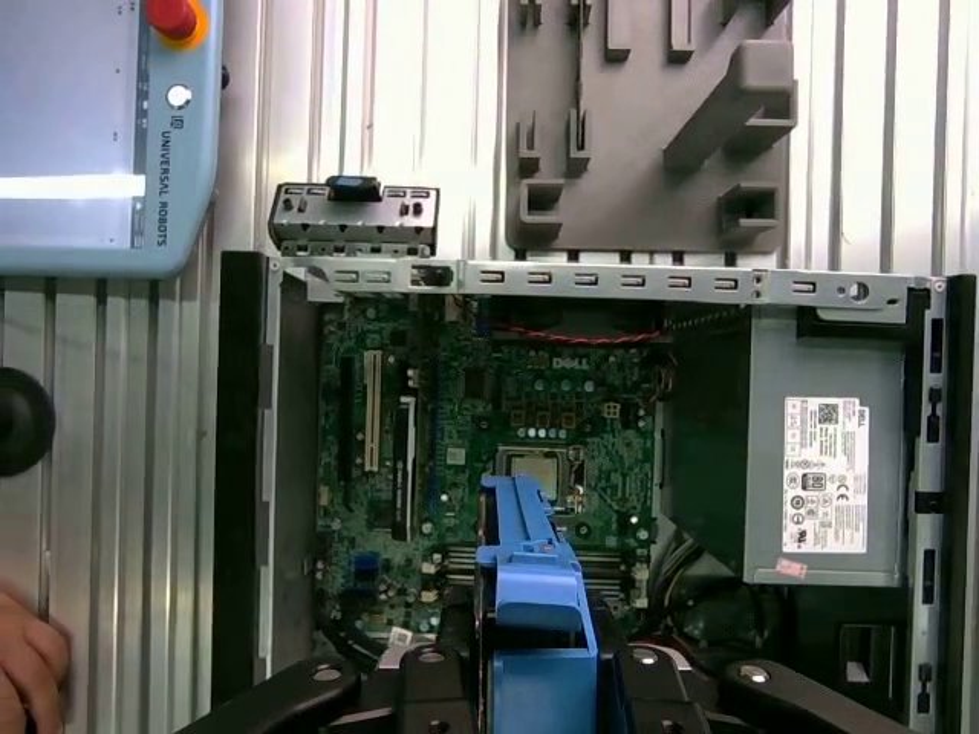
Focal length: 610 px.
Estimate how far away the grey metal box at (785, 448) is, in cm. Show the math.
True size: about 13.5 cm
Opposite edges: (782, 582), (789, 310)
Apparent size = sqrt((789 - 782)^2 + (582 - 310)^2) = 272 px
Distance from the camera = focal length * true size / apparent size = 610 * 13.5 / 272 = 30.3 cm
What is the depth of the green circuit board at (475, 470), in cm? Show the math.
True size: about 24.1 cm
Opposite edges: (320, 466), (651, 475)
Apparent size = sqrt((651 - 320)^2 + (475 - 466)^2) = 331 px
Distance from the camera = focal length * true size / apparent size = 610 * 24.1 / 331 = 44.4 cm
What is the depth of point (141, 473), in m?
0.458
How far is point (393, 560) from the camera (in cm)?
43.8
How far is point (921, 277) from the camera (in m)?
0.288
